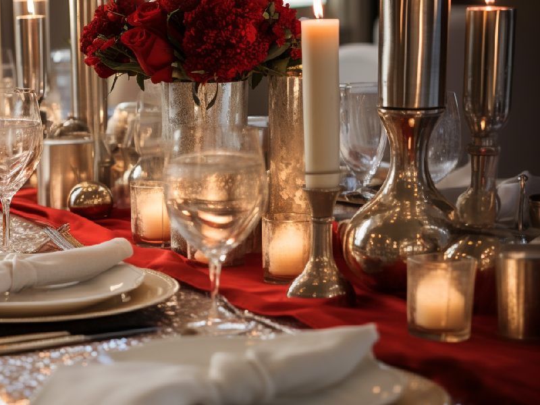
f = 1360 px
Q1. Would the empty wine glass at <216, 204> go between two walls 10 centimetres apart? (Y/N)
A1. Y

